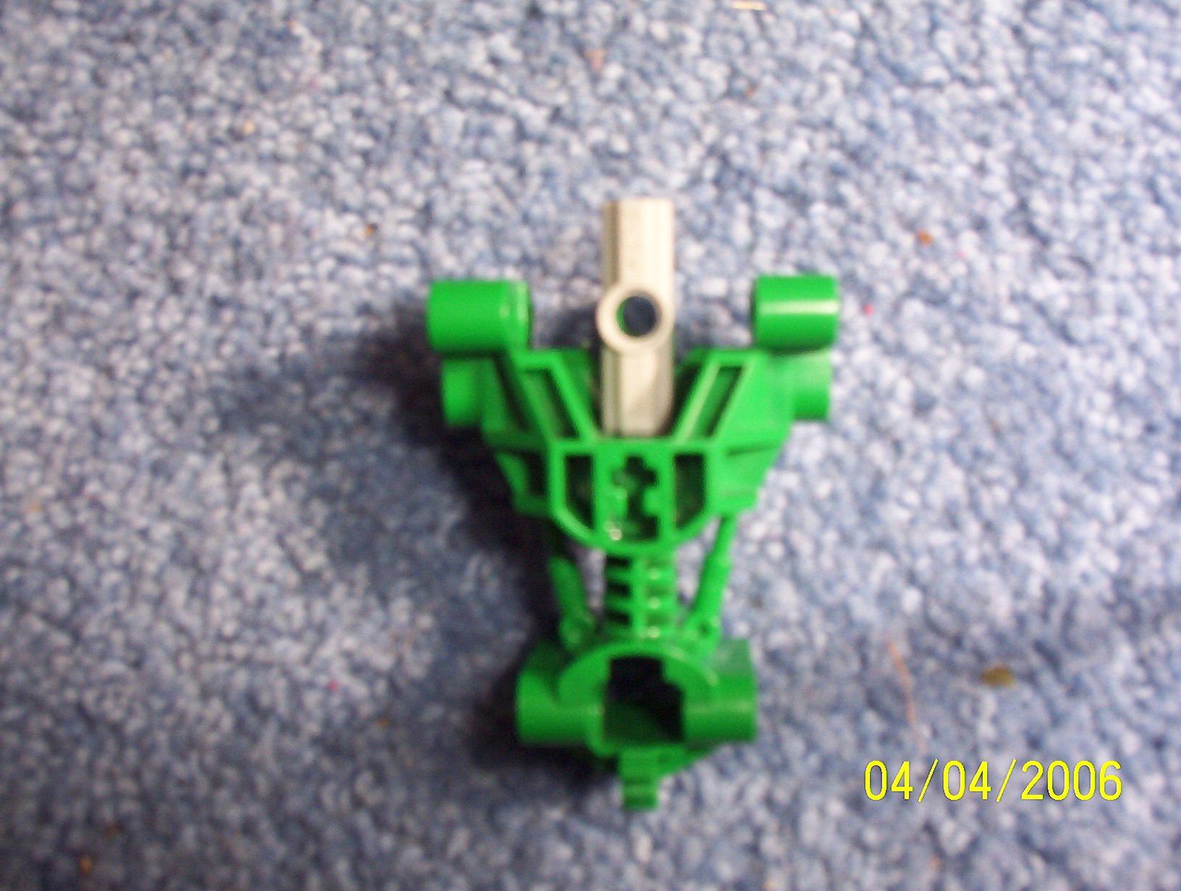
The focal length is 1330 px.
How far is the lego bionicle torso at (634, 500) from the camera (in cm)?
13.8
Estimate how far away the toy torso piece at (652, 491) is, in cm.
13.8
